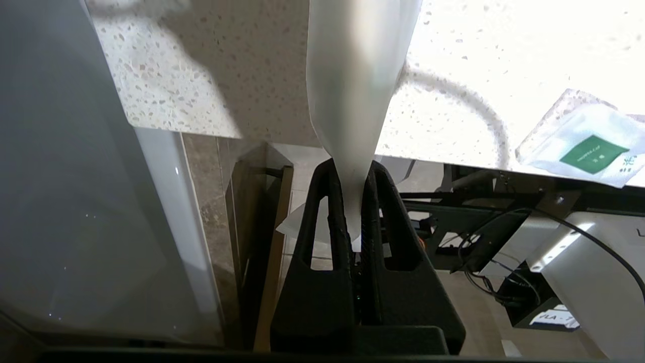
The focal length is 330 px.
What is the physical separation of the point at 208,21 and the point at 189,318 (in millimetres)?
1128

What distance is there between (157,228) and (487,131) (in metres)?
1.087

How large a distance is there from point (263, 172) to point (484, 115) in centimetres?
104.2

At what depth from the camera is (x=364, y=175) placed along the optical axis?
11.5cm

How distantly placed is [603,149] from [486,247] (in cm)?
26.4

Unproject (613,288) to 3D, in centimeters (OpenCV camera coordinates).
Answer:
(33.9, 11.7, 39.1)

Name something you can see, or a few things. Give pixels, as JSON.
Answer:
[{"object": "wrapper", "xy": [355, 85]}]

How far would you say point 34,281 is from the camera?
1046 mm

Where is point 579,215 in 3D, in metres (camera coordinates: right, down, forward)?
(0.328, 0.034, 0.427)

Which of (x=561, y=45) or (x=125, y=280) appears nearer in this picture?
(x=561, y=45)

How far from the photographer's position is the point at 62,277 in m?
1.093

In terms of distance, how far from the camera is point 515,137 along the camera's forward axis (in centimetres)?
24.4

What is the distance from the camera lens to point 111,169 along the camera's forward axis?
103.3 cm

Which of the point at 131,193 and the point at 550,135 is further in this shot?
the point at 131,193

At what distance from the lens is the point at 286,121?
24.0 cm

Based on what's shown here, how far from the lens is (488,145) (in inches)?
9.87

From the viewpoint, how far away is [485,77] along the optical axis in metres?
0.211

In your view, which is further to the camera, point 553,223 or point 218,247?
point 218,247
